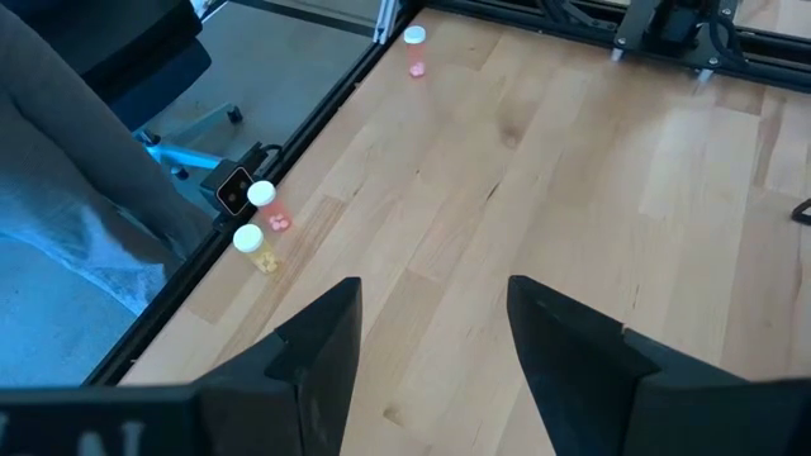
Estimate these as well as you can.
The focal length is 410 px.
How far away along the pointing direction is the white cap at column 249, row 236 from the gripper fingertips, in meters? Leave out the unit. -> 0.261
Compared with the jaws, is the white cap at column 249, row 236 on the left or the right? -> left
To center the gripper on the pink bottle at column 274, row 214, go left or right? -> left
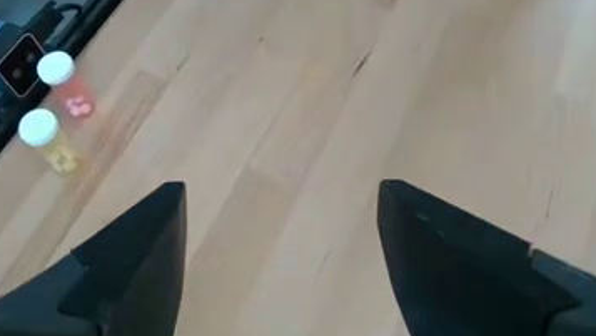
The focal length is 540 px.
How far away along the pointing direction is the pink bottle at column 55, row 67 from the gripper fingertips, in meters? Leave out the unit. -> 0.301
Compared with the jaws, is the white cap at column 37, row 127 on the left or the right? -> left
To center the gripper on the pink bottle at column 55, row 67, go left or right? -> left
